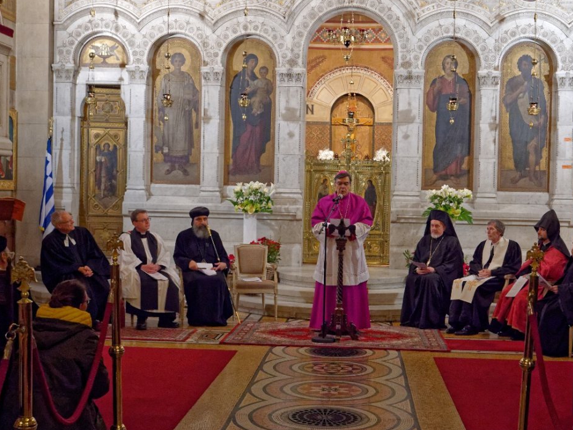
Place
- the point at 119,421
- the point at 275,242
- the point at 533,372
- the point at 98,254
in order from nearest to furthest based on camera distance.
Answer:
1. the point at 119,421
2. the point at 533,372
3. the point at 98,254
4. the point at 275,242

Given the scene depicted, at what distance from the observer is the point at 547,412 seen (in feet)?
21.6

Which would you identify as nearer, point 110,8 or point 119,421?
point 119,421

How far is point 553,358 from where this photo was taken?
8.62 m

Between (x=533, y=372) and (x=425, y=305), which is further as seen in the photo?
(x=425, y=305)

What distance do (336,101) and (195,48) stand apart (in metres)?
5.89

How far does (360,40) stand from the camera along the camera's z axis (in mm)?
18310

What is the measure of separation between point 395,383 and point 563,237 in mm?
7590

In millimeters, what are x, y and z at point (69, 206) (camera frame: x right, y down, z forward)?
(-3979, -158, 14469)

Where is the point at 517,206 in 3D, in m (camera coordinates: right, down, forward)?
(4.19, -0.16, 14.03)

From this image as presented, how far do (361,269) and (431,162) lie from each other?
16.8 ft

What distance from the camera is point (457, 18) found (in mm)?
13985

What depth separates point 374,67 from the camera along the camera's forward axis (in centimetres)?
1942

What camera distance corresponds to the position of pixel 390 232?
1415 centimetres

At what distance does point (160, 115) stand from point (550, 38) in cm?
724

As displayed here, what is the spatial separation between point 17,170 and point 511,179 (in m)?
8.97

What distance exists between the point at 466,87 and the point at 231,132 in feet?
14.5

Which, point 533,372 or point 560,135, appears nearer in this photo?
point 533,372

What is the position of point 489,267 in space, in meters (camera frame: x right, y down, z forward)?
(2.77, 0.72, 10.55)

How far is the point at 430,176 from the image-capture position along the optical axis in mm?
14279

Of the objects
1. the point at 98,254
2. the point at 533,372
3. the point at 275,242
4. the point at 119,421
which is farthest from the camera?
the point at 275,242

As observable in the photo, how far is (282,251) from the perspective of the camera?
1405 cm

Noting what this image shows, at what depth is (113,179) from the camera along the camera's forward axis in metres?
14.9
